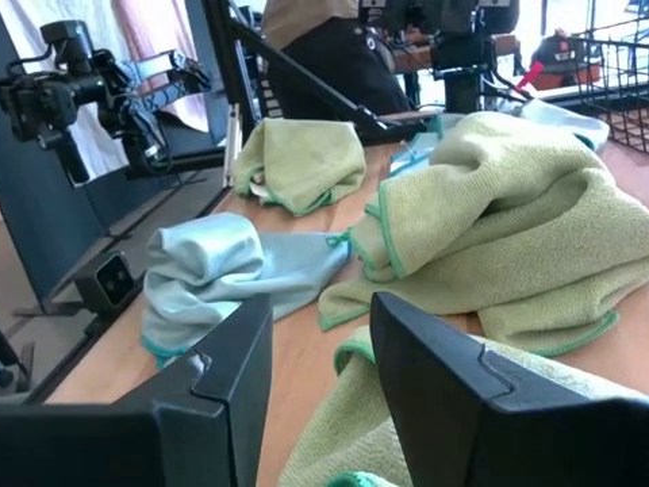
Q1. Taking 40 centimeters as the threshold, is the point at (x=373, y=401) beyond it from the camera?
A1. No

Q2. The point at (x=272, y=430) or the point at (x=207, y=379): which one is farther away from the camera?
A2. The point at (x=272, y=430)

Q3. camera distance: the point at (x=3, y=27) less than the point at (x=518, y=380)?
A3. No

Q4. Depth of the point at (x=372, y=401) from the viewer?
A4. 21.2 centimeters

